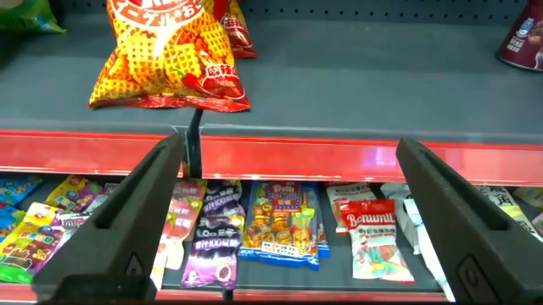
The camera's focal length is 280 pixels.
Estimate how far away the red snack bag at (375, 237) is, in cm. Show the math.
True size: about 14.1 cm
Endpoints: (369, 200), (383, 279)
Size in pixels = sqrt((383 - 369)^2 + (279 - 200)^2) = 80 px
Depth = focal length * true size / size in pixels = 280 * 14.1 / 80 = 49.4 cm
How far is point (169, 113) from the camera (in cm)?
23.3
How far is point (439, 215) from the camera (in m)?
0.09
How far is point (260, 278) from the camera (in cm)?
46.1
